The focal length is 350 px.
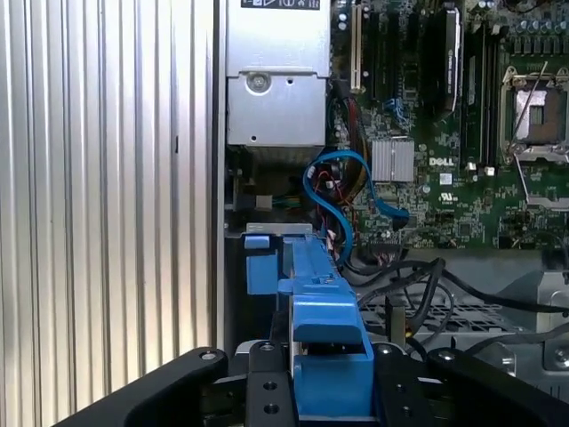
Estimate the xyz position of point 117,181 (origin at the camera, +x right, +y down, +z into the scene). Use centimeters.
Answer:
(-18.3, -4.1, 38.7)

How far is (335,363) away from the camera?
3.90 inches

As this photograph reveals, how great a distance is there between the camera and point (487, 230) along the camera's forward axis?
1.243ft

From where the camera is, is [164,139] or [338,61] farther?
[164,139]

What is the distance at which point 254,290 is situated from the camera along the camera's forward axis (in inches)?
9.30

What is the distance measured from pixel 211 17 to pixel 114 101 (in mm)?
142

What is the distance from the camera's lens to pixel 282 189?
370 mm

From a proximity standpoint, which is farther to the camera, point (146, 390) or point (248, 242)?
point (248, 242)

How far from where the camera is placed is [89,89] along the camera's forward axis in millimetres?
383

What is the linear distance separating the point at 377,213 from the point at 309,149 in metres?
0.163

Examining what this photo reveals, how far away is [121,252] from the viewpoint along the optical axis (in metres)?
0.389

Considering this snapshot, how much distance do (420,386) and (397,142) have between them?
310 mm

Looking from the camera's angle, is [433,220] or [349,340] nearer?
[349,340]

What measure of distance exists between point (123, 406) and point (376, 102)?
357 mm

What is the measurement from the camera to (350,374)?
99mm

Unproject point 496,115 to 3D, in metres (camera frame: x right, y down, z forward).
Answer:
(0.219, -0.106, 0.359)

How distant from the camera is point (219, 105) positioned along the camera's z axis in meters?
0.219
